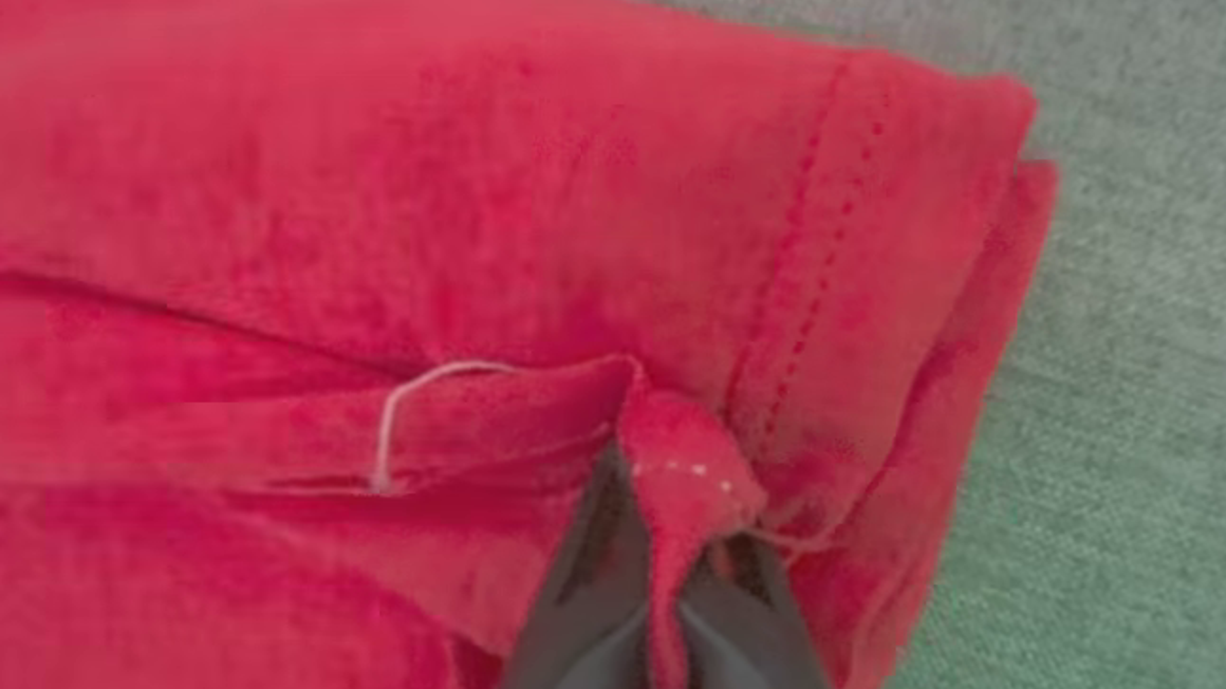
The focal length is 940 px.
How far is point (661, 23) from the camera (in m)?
0.10
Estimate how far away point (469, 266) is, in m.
0.10
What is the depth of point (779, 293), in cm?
9.3
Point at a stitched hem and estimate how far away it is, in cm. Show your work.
Pixel: (822, 242)
Edge pixels: (798, 550), (937, 110)
Size in the image = sqrt((937 - 798)^2 + (550 - 110)^2) = 461 px
Real size: about 4.6 cm
Depth = focal length * real size / size in the image = 940 * 4.6 / 461 = 9.4 cm
